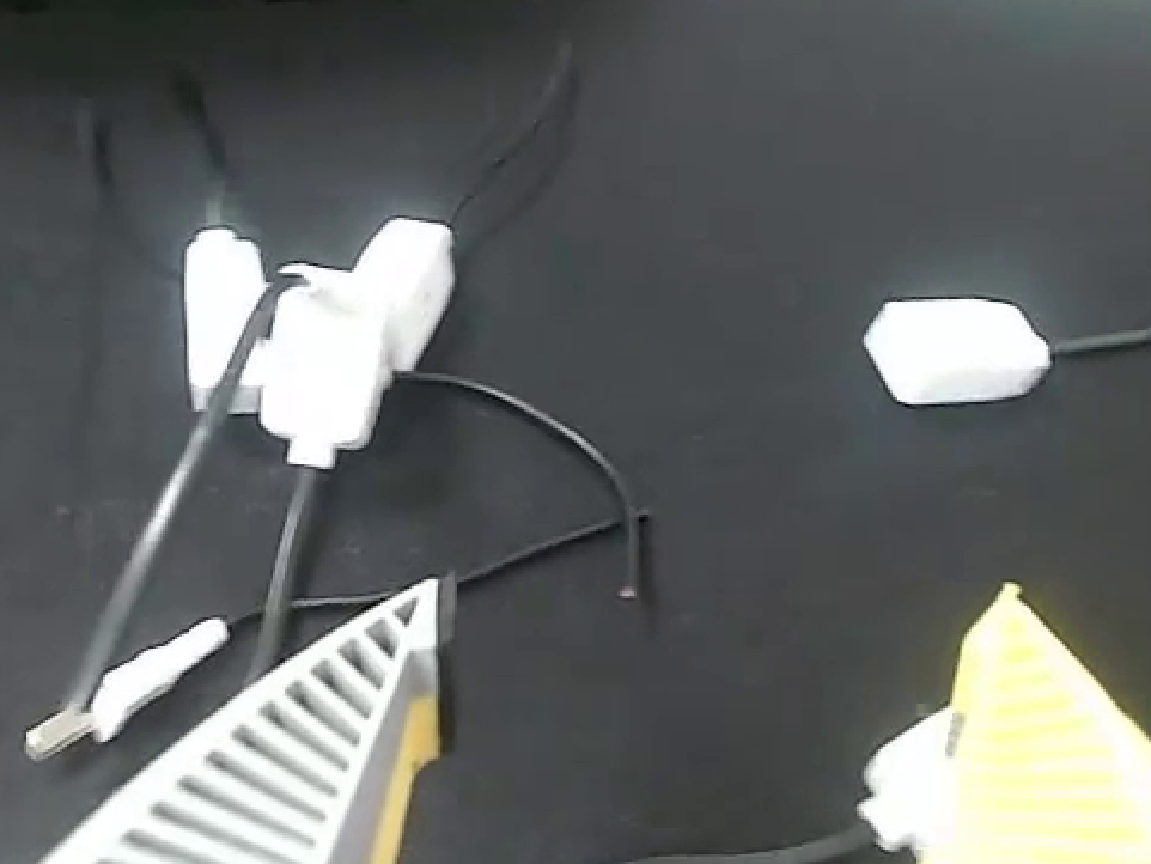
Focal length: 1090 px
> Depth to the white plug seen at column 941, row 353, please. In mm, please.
335 millimetres
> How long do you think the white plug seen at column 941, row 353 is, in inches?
2 inches
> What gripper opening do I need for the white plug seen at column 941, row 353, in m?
0.03 metres
